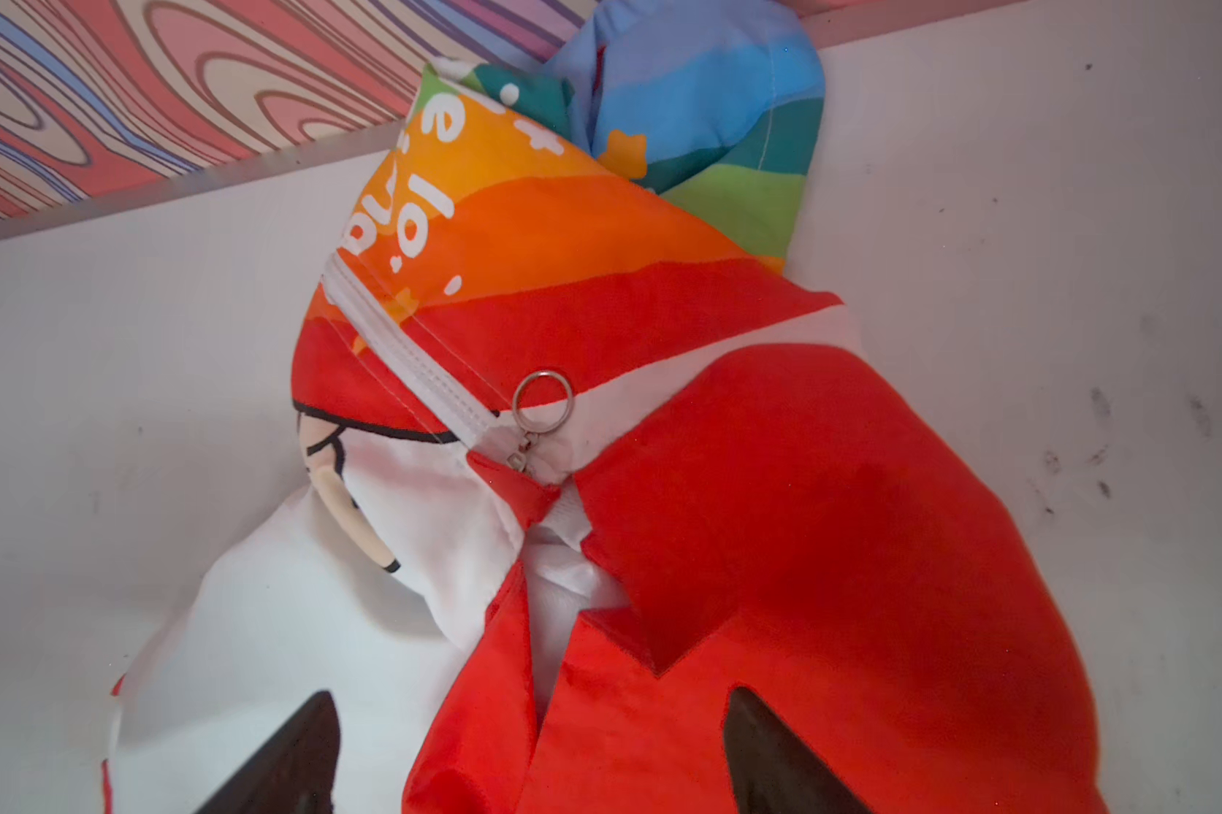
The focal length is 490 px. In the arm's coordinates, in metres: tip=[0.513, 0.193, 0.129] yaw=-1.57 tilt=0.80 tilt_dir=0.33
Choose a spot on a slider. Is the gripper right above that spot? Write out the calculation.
Slider: at (523, 456)
Where the gripper would land: (621, 659)
Gap right in the picture ≈ -0.027 m
Gap up in the picture ≈ 0.065 m
Picture right, in the arm's axes = (cos(yaw), sin(yaw)) = (cos(-1.57), sin(-1.57)) = (0.001, -1.000)
Picture up, in the arm's axes = (-sin(yaw), cos(yaw)) = (1.000, 0.001)
Move = gap right * picture right + gap up * picture up = -0.027 * (0.001, -1.000) + 0.065 * (1.000, 0.001) = (0.065, 0.027) m
Target = tip + move = (0.513, 0.193) + (0.065, 0.027) = (0.578, 0.220) m
Distance to move = sqrt(0.065^2 + 0.027^2) = 0.070 m
Lined up (within 0.02 m)? 0.070 >= 0.02, so no
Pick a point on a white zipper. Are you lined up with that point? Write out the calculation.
White zipper: at (413, 358)
Where the gripper would land: (621, 659)
Gap right in the picture ≈ -0.073 m
Gap up in the picture ≈ 0.105 m
Picture right, in the arm's axes = (cos(yaw), sin(yaw)) = (cos(-1.57), sin(-1.57)) = (0.001, -1.000)
Picture up, in the arm's axes = (-sin(yaw), cos(yaw)) = (1.000, 0.001)
Move = gap right * picture right + gap up * picture up = -0.073 * (0.001, -1.000) + 0.105 * (1.000, 0.001) = (0.105, 0.073) m
Target = tip + move = (0.513, 0.193) + (0.105, 0.073) = (0.618, 0.266) m
Distance to move = sqrt(0.105^2 + 0.073^2) = 0.128 m
Lined up (within 0.02 m)? 0.128 >= 0.02, so no
